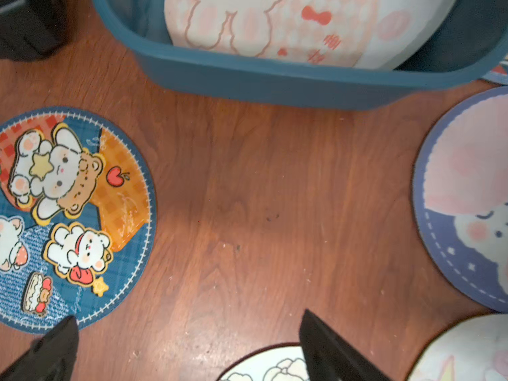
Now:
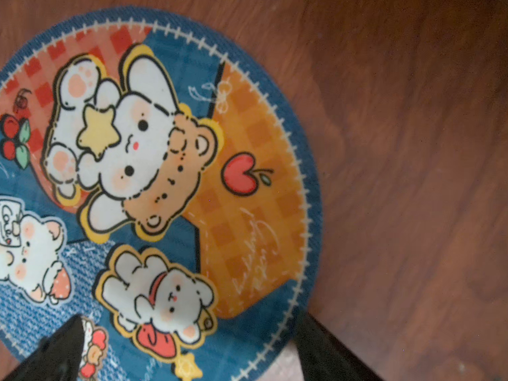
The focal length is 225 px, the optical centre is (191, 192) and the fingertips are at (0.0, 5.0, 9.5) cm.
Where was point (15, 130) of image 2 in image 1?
out of view
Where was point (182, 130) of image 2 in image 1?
[85, 159]
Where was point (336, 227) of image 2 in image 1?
[160, 192]
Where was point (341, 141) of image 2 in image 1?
[155, 153]
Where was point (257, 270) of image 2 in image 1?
[128, 222]
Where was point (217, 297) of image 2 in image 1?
[111, 241]
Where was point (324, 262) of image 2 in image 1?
[158, 210]
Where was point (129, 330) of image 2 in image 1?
[65, 273]
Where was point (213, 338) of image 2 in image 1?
[112, 264]
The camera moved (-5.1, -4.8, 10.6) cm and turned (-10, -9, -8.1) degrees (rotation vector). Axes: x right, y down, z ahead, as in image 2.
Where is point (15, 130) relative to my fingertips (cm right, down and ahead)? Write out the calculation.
Match in image 1: out of view, so can't triangulate
Estimated depth ≈ 11.2 cm
Right of the camera ≈ -8.8 cm
Down from the camera ≈ -2.9 cm
From the fingertips = (right, down, depth) - fingertips = (-8.8, -2.9, 11.2) - (0.0, 5.0, 9.5) = (-8.8, -7.9, 1.7) cm
Would the fingertips close on that exact spot? no
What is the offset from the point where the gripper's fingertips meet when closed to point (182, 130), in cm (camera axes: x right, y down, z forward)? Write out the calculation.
Match in image 1: (85, 159)
Lens distortion: small
With the camera's turn undone = (85, 159) rotated by (10, 9, 8.1) degrees = (130, 108)
Shift in x = 130 - 182 = -52 px
Pixels from centre = 130 - 191 = -61 px
Depth = (focal length · move right - pixels from centre · move ahead) / shift = (225 · (-5.1) - (-61) · 10.6) / (-52) = (-1147.5 - (-646.6)) / (-52) = -500.9 / (-52) = 9.6 cm
Right of the camera ≈ -0.4 cm
Down from the camera ≈ -2.5 cm
From the fingertips = (right, down, depth) - fingertips = (-0.4, -2.5, 9.6) - (0.0, 5.0, 9.5) = (-0.4, -7.5, 0.1) cm
Would the fingertips close on that exact spot? no
